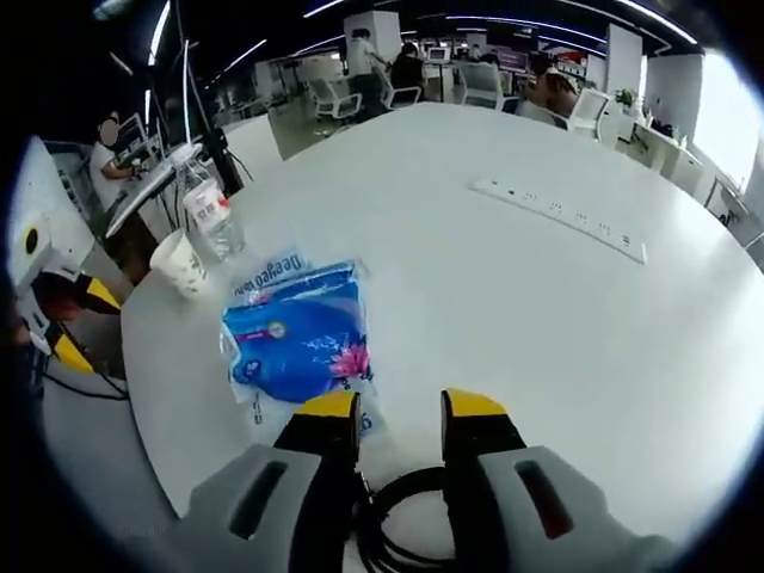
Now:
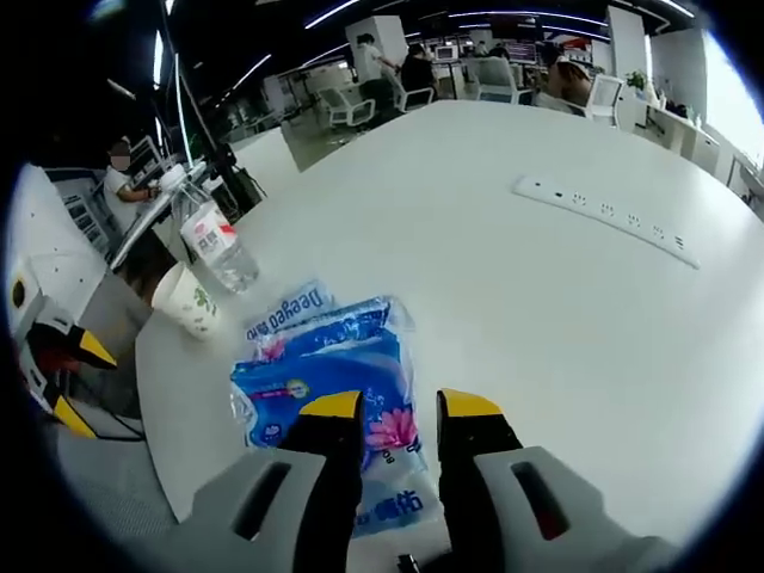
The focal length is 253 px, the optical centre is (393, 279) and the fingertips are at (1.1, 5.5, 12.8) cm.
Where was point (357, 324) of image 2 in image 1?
[328, 279]
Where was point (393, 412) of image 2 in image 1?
[351, 347]
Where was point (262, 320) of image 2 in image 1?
[248, 280]
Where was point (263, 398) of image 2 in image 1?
[247, 339]
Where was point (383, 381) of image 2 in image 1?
[345, 320]
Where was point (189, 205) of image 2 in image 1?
[187, 181]
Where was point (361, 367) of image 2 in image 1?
[328, 309]
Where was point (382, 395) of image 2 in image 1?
[344, 331]
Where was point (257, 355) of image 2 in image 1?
[244, 302]
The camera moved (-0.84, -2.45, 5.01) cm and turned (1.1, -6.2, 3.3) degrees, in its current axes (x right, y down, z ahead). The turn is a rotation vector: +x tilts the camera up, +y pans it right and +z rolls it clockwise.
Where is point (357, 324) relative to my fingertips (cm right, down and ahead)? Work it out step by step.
Same point in image 1: (328, 279)
Lens distortion: small
Without the rotation = (328, 279) rotated by (-1.1, 6.2, -3.3) degrees = (357, 287)
Parallax in y = 287 - 324 = -37 px
Pixels from centre = 287 - 279 = 8 px
Depth = (focal length * move down - pixels from centre * move ahead) / parallax = (253 * (-2.45) - 8 * 5.01) / (-37) = (-619.85 - 40.08) / (-37) = -659.93 / (-37) = 17.8 cm
Right of the camera = (x - centre x) * depth / focal length = (357 - 393) * 17.8 / 253 = -2.5 cm
Down from the camera = (y - centre y) * depth / focal length = (324 - 279) * 17.8 / 253 = 3.2 cm
From the fingertips = (right, down, depth) - fingertips = (-2.5, 3.2, 17.8) - (1.1, 5.5, 12.8) = (-3.6, -2.3, 5.0) cm
Between the fingers? no
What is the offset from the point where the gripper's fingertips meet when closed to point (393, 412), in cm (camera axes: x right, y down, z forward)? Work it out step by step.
Same point in image 1: (351, 347)
Lens distortion: too large to triangulate
Estimated depth: about 13.7 cm
Right of the camera: about 0.0 cm
Down from the camera: about 8.0 cm
From the fingertips = (right, down, depth) - fingertips = (0.0, 8.0, 13.7) - (1.1, 5.5, 12.8) = (-1.1, 2.5, 0.9) cm
Between the fingers? no
